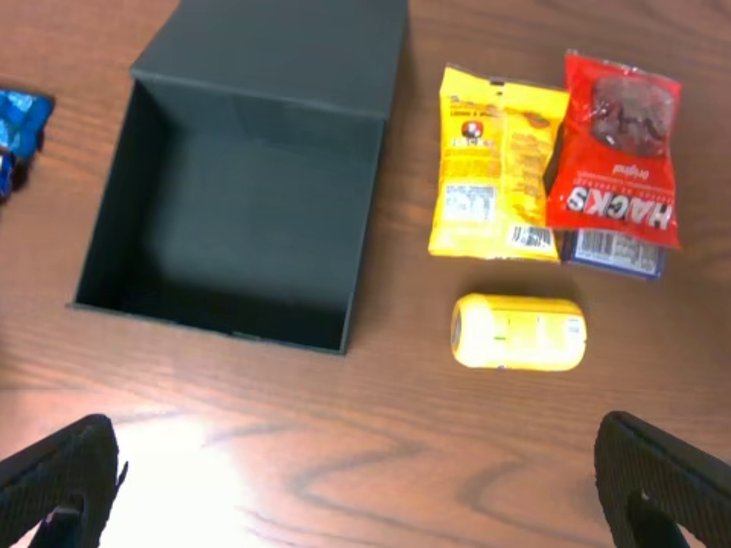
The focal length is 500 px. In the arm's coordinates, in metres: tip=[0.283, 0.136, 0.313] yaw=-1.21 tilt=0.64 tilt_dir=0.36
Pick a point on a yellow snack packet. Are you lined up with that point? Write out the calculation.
Yellow snack packet: at (500, 114)
Where the gripper would land, going straight down: (349, 393)
Error right in the image ~ 0.129 m
Error up in the image ~ 0.236 m
Image right, in the arm's axes = (cos(yaw), sin(yaw)) = (cos(-1.21), sin(-1.21)) = (0.353, -0.936)
Image up, in the arm's axes = (-sin(yaw), cos(yaw)) = (0.936, 0.353)
Move = error right * image right + error up * image up = 0.129 * (0.353, -0.936) + 0.236 * (0.936, 0.353) = (0.266, -0.037) m
New position = tip + move = (0.283, 0.136) + (0.266, -0.037) = (0.549, 0.099) m
Length of the move = sqrt(0.266**2 + (-0.037)**2) = 0.269 m
Lined up (within 0.02 m)? 0.269 >= 0.02, so no
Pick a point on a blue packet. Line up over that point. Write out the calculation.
Blue packet: at (605, 250)
Where the gripper would land, going straight down: (349, 393)
Error right in the image ~ 0.214 m
Error up in the image ~ 0.120 m
Image right, in the arm's axes = (cos(yaw), sin(yaw)) = (cos(-1.21), sin(-1.21)) = (0.353, -0.936)
Image up, in the arm's axes = (-sin(yaw), cos(yaw)) = (0.936, 0.353)
Move = error right * image right + error up * image up = 0.214 * (0.353, -0.936) + 0.120 * (0.936, 0.353) = (0.188, -0.158) m
New position = tip + move = (0.283, 0.136) + (0.188, -0.158) = (0.471, -0.022) m
Length of the move = sqrt(0.188**2 + (-0.158)**2) = 0.246 m
Lined up already (within 0.02 m)? 0.246 >= 0.02, so no
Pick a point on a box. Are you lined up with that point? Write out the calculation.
Box: at (226, 245)
Where the gripper would land, going straight down: (349, 393)
Error right in the image ~ -0.109 m
Error up in the image ~ 0.125 m
Image right, in the arm's axes = (cos(yaw), sin(yaw)) = (cos(-1.21), sin(-1.21)) = (0.353, -0.936)
Image up, in the arm's axes = (-sin(yaw), cos(yaw)) = (0.936, 0.353)
Move = error right * image right + error up * image up = -0.109 * (0.353, -0.936) + 0.125 * (0.936, 0.353) = (0.079, 0.146) m
New position = tip + move = (0.283, 0.136) + (0.079, 0.146) = (0.362, 0.282) m
Length of the move = sqrt(0.079**2 + 0.146**2) = 0.166 m
Lined up (within 0.02 m)? 0.166 >= 0.02, so no
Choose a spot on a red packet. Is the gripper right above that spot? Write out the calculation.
Red packet: at (612, 195)
Where the gripper would land, going straight down: (349, 393)
Error right in the image ~ 0.223 m
Error up in the image ~ 0.166 m
Image right, in the arm's axes = (cos(yaw), sin(yaw)) = (cos(-1.21), sin(-1.21)) = (0.353, -0.936)
Image up, in the arm's axes = (-sin(yaw), cos(yaw)) = (0.936, 0.353)
Move = error right * image right + error up * image up = 0.223 * (0.353, -0.936) + 0.166 * (0.936, 0.353) = (0.234, -0.150) m
New position = tip + move = (0.283, 0.136) + (0.234, -0.150) = (0.517, -0.014) m
Length of the move = sqrt(0.234**2 + (-0.150)**2) = 0.278 m
Lined up (within 0.02 m)? 0.278 >= 0.02, so no
